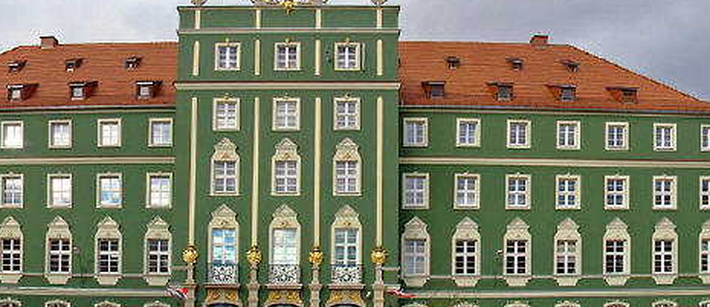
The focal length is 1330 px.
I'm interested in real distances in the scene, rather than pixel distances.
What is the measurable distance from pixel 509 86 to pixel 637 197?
7864 mm

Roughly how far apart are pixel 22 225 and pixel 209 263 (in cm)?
1043

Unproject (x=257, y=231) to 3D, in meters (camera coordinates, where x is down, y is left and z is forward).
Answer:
(3.39, 4.25, 57.85)

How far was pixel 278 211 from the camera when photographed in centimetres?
5809

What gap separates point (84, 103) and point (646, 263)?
27.2 m

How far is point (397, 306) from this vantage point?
191 feet

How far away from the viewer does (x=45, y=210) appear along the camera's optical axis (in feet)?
203

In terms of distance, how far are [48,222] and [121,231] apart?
3.59m

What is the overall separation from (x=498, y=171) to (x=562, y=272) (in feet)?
18.1

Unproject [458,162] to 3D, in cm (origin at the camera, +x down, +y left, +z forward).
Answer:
(43, -477, 6173)

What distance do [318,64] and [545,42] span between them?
15.9 meters

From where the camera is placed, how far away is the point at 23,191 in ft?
204

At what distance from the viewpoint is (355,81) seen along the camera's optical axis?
192 ft

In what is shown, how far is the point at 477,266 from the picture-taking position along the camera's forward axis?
202ft

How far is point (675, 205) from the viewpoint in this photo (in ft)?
207

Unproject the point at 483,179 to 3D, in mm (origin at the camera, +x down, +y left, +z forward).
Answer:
(1200, -5897, 61852)

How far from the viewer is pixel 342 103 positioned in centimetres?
5873

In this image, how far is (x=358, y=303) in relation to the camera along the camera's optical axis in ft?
187
